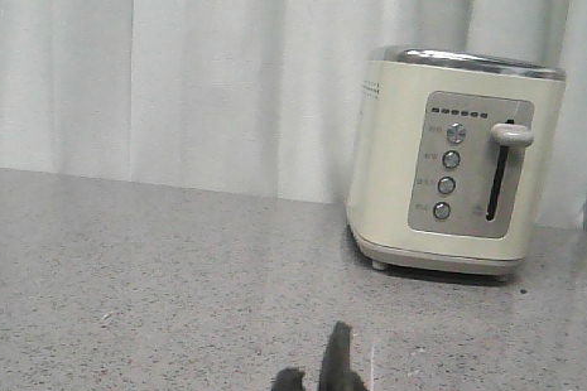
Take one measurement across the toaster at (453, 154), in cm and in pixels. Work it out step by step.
Physical span ≈ 16.7 cm
Endpoints: (437, 269), (468, 54)
Apparent span = √((468 − 437)² + (269 − 54)²) = 217 px
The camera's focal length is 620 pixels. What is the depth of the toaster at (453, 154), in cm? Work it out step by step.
Depth = focal length × physical span / apparent span = 620 × 16.7 / 217 = 47.7 cm
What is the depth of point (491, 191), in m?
0.492
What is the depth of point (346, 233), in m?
0.643
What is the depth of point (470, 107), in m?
0.470
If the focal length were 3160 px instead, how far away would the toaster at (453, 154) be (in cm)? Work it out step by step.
Depth = focal length × physical span / apparent span = 3160 × 16.7 / 217 = 243.2 cm
